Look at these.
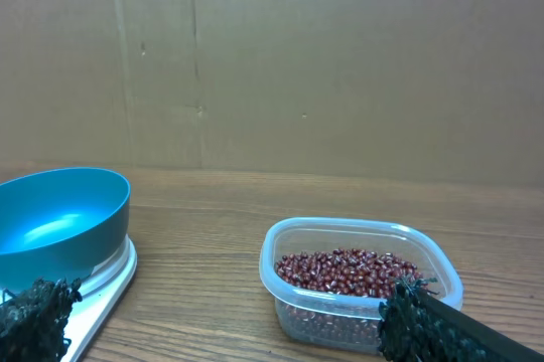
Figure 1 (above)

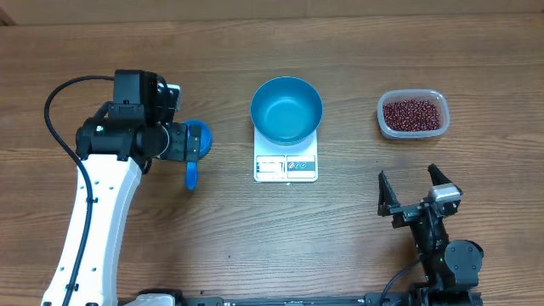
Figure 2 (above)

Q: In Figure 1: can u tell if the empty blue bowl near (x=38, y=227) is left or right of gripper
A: left
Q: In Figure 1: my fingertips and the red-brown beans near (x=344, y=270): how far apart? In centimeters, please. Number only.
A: 24.3
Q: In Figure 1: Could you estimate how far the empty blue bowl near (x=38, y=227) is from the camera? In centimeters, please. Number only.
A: 38.5
